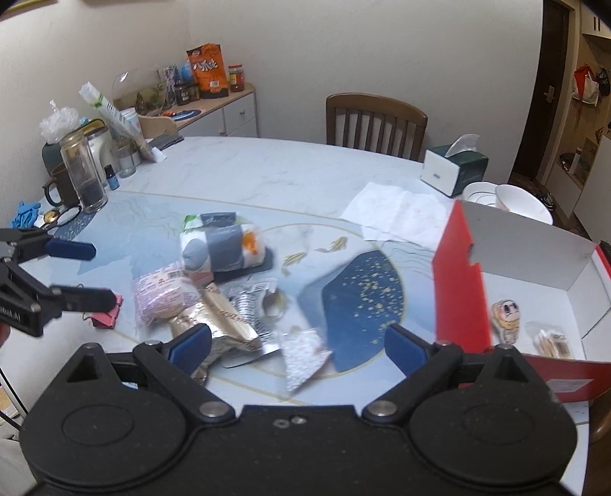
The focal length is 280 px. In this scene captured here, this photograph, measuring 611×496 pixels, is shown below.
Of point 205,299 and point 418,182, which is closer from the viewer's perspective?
point 205,299

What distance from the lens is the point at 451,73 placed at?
0.865 metres

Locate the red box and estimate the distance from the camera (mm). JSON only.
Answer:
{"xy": [458, 289], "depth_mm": 254}

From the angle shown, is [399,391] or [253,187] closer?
[399,391]

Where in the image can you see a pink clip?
(109, 316)

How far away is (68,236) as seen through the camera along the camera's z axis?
43.4 cm

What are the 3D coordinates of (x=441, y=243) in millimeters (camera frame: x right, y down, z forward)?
(185, -22, 339)

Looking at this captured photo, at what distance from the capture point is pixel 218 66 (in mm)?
948

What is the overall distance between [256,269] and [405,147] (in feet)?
3.393

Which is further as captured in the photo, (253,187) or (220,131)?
(220,131)

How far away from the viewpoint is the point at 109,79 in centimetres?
68.2

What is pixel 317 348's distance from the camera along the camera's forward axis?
261mm

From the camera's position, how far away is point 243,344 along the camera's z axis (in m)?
0.254

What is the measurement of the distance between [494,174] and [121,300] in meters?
1.477

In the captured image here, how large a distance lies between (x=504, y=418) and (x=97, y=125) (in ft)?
3.098

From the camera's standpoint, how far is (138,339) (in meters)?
0.286

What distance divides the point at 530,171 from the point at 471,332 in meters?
3.245

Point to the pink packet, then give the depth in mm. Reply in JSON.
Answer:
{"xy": [164, 298], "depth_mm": 285}

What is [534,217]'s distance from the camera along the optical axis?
1.145 ft

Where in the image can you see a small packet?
(551,341)

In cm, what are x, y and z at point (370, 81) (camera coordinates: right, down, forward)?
(30.4, -76.4, 101.5)
